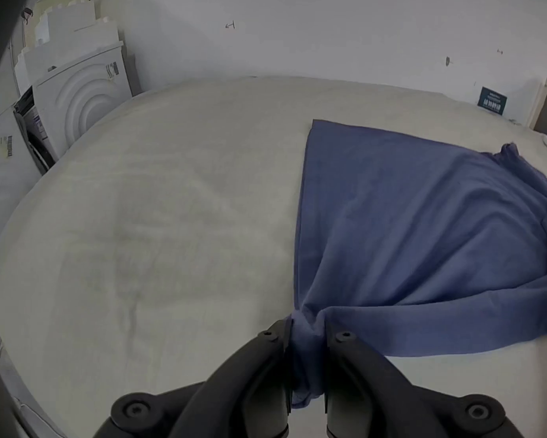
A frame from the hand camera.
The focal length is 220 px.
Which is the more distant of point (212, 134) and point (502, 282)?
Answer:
point (212, 134)
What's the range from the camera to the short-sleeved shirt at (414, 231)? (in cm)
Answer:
20.3 cm
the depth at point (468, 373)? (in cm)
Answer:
10.8 cm
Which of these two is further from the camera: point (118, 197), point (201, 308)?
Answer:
point (118, 197)
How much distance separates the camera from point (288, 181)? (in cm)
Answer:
29.8 cm
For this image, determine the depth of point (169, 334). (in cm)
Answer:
17.6 cm
